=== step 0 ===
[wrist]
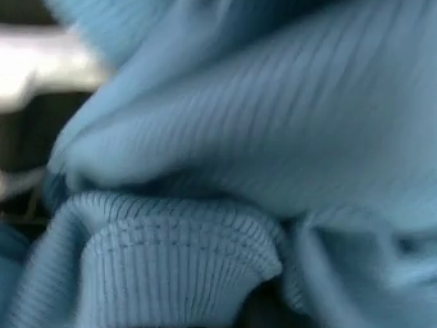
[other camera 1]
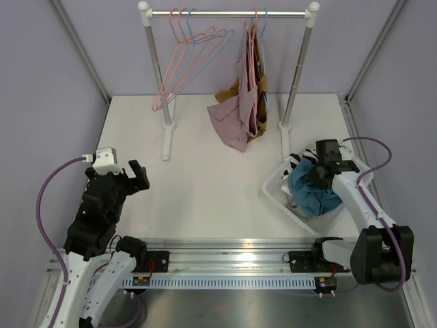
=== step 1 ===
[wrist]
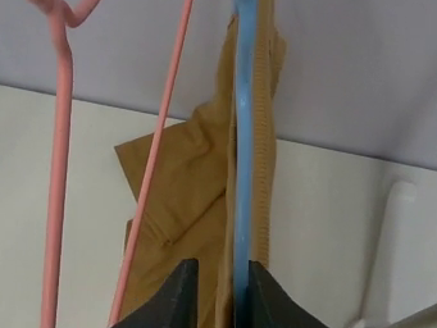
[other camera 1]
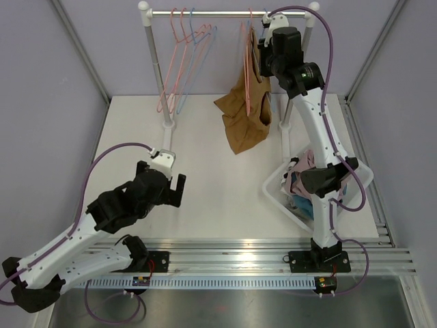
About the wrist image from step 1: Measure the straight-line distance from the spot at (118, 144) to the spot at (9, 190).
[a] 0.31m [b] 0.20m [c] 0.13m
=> [c]
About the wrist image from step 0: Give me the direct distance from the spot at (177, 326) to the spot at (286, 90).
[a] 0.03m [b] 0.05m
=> [b]
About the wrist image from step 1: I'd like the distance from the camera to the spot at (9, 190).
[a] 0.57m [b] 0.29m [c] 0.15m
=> [a]
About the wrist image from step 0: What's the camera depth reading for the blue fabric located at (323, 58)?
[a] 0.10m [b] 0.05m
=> [a]
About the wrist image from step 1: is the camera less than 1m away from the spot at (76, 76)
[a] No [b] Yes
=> [b]
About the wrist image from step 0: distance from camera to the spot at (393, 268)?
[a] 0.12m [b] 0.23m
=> [a]
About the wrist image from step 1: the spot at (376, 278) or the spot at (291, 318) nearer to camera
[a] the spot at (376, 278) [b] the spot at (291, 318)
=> [b]
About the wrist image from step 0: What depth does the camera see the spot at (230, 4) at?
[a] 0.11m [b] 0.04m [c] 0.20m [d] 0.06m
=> [a]
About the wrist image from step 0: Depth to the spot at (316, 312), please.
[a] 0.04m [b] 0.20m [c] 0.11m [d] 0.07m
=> [c]
